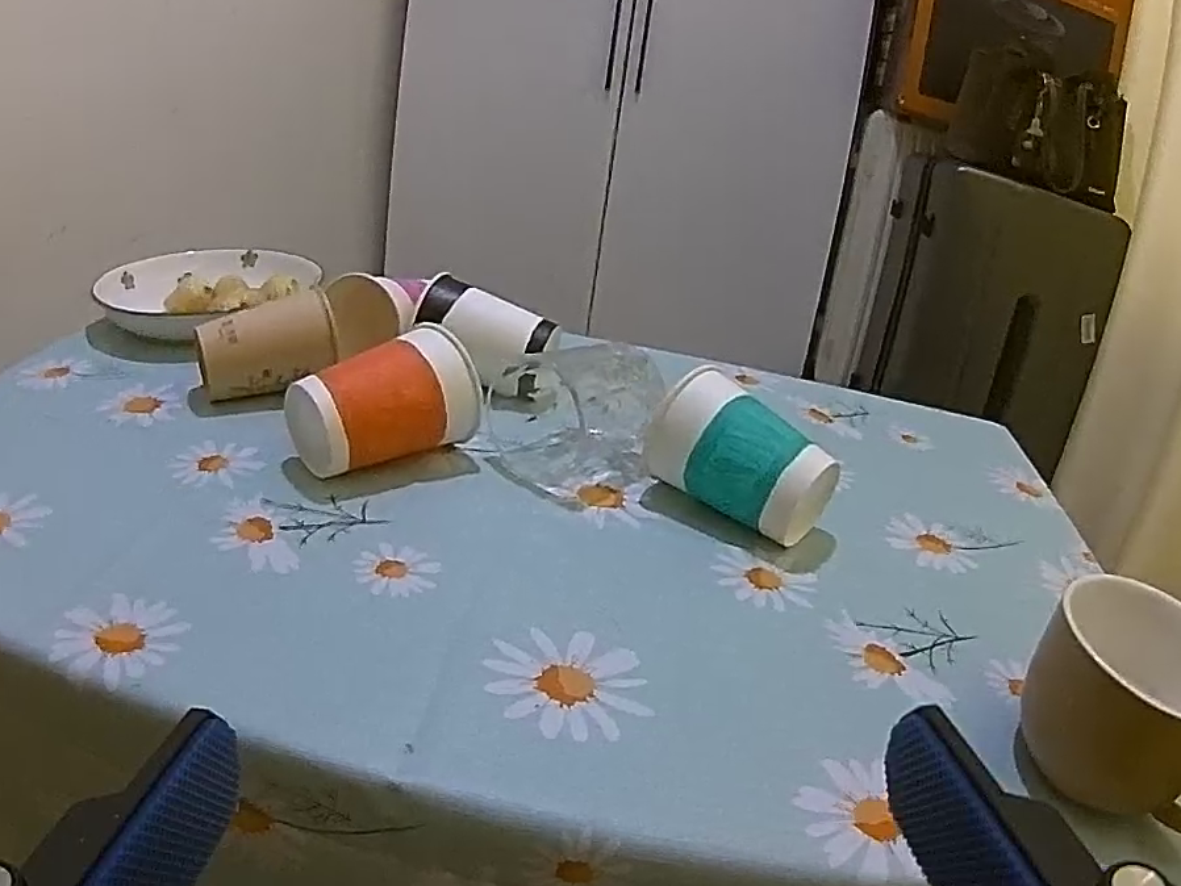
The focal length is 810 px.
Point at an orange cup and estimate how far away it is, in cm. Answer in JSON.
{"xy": [382, 401], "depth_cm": 41.6}
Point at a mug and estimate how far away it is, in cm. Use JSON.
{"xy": [1132, 697], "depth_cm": 22.8}
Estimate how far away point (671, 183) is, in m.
1.641
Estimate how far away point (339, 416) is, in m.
0.403
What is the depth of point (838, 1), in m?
1.385
